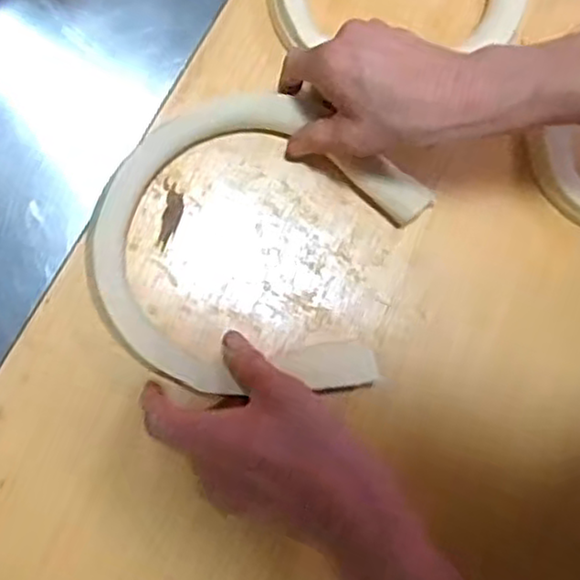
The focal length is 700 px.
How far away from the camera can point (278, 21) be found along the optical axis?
467 mm

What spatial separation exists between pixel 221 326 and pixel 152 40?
0.210 meters

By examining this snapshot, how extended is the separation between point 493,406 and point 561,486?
59mm

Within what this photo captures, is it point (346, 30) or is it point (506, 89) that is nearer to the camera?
point (506, 89)

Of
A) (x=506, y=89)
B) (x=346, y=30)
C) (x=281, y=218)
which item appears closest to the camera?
(x=506, y=89)

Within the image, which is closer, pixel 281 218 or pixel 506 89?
pixel 506 89

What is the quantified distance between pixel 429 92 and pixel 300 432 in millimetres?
193

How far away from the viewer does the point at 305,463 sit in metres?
0.380

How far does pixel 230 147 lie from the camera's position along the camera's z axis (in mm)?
463

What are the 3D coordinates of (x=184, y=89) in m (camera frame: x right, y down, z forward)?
(-0.074, -0.140, 0.470)

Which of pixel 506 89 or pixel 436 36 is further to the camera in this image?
pixel 436 36

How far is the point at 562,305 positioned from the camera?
1.593ft

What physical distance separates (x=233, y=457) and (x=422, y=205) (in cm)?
20.1

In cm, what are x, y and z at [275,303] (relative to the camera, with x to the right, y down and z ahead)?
(-1.0, 0.7, 46.0)

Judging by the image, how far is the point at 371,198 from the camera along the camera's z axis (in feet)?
1.527

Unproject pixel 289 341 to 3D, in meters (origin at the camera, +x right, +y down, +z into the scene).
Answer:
(-0.002, 0.030, 0.460)

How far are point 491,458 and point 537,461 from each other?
1.10 inches

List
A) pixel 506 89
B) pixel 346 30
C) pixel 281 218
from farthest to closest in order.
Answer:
pixel 281 218
pixel 346 30
pixel 506 89

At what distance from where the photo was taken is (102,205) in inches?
17.81

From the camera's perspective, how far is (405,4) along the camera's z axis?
487 millimetres

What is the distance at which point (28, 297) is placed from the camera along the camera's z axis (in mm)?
453

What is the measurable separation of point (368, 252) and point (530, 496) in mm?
176

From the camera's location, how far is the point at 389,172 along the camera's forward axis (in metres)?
0.452
